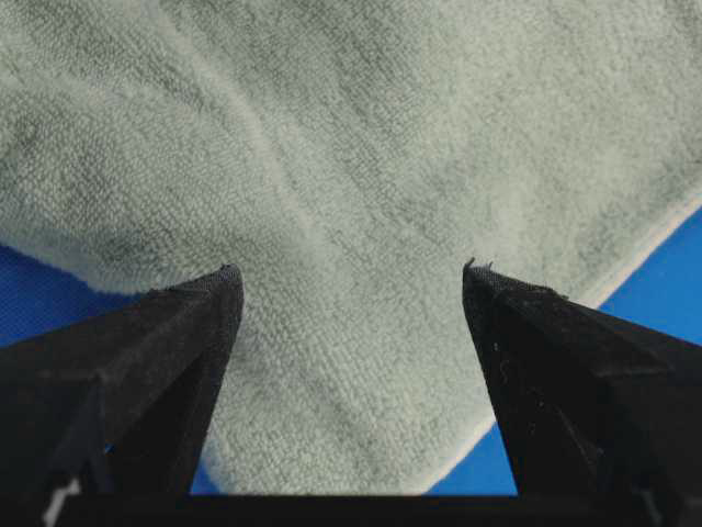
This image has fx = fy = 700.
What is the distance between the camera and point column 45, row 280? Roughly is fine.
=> The depth is 24 centimeters.
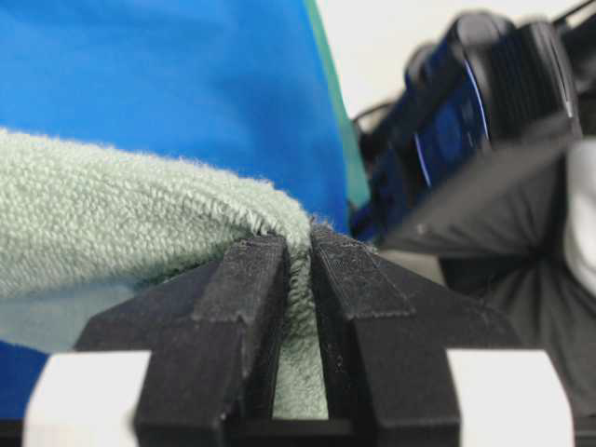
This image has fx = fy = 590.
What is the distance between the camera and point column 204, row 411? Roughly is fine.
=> The depth is 7 centimeters.
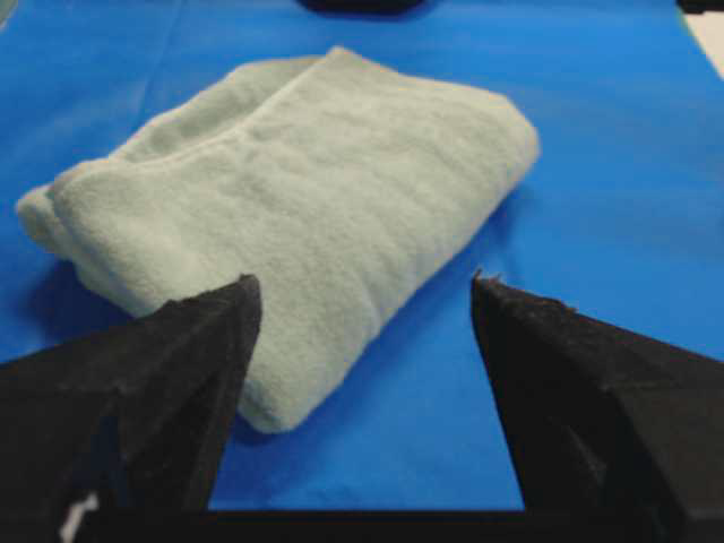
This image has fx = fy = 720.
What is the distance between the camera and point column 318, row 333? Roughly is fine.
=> The depth is 37 centimeters.
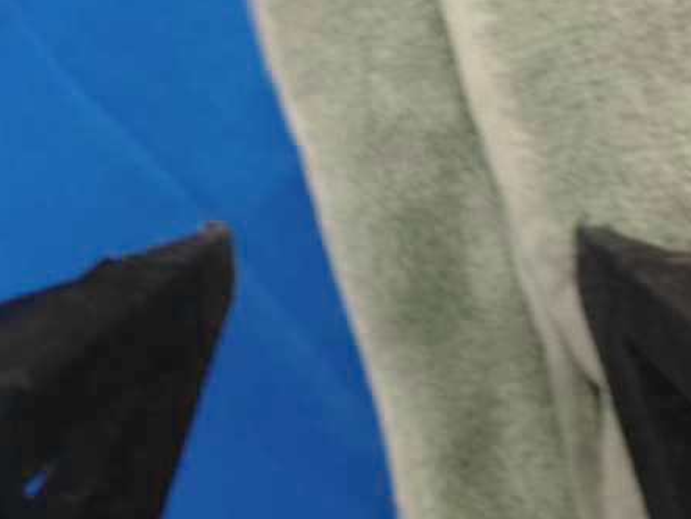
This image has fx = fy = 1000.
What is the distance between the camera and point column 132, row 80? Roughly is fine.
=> The depth is 21 centimeters.
